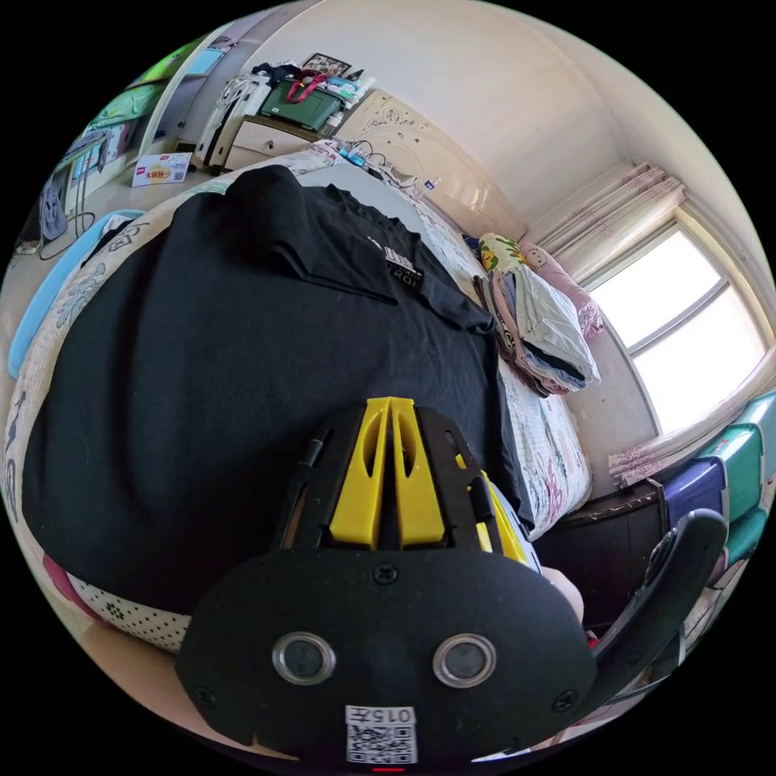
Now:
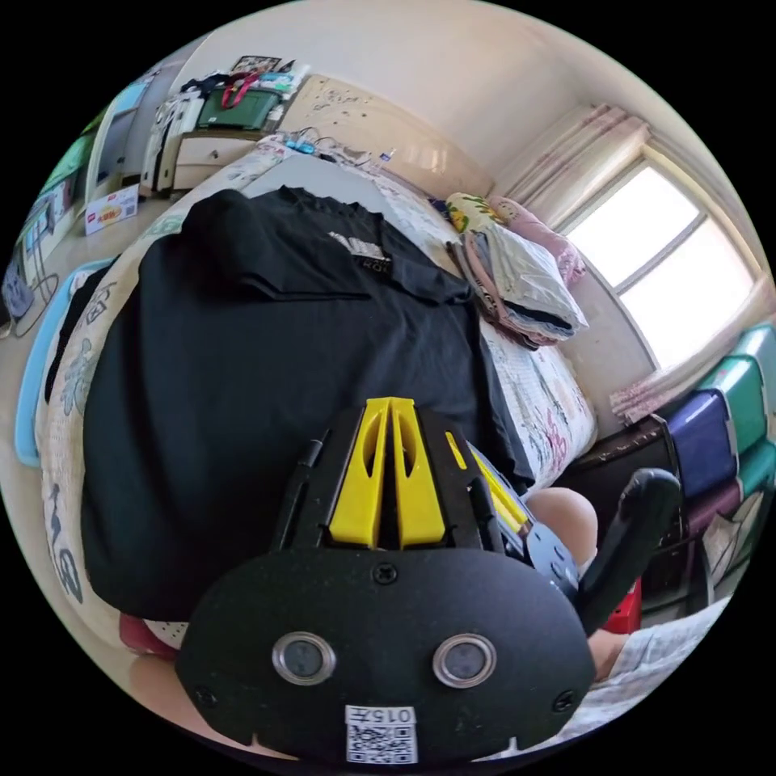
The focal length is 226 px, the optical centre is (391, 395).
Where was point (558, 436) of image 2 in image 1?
[555, 486]
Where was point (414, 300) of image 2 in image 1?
[438, 319]
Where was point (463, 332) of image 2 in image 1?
[481, 362]
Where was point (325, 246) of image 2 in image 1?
[361, 245]
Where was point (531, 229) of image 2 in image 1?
[557, 279]
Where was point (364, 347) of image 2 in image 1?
[382, 349]
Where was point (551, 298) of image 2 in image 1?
[569, 346]
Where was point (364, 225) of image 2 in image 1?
[400, 239]
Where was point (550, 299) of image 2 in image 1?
[568, 347]
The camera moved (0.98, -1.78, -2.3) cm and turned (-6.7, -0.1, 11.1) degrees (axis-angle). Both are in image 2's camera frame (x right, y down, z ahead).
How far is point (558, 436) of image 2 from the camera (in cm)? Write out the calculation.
Match in image 1: (555, 486)
Lens distortion: too large to triangulate
Depth ≈ 51.1 cm
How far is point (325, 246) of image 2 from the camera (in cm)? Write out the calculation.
Match in image 1: (361, 245)
Lens distortion: too large to triangulate
Depth ≈ 27.3 cm
